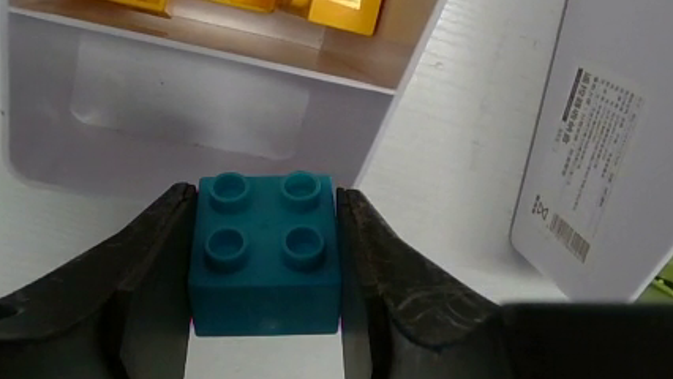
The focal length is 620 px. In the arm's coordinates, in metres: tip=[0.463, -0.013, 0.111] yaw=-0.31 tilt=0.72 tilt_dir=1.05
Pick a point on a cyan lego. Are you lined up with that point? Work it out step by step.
Cyan lego: pixel (266, 277)
Spot straight below the gripper: (269, 201)
Gap right in the picture ≈ -0.004 m
Gap up in the picture ≈ -0.008 m
Picture right, in the arm's axes = (cos(yaw), sin(yaw)) = (cos(-0.31), sin(-0.31)) = (0.952, -0.305)
Picture up, in the arm's axes = (-sin(yaw), cos(yaw)) = (0.305, 0.952)
Move = gap right * picture right + gap up * picture up = -0.004 * (0.952, -0.305) + (-0.008) * (0.305, 0.952) = (-0.006, -0.006) m
Target = tip + move = (0.463, -0.013) + (-0.006, -0.006) = (0.457, -0.019) m
Distance to move = sqrt((-0.006)^2 + (-0.006)^2) = 0.008 m
Lined up (within 0.02 m)? 0.008 < 0.02, so yes
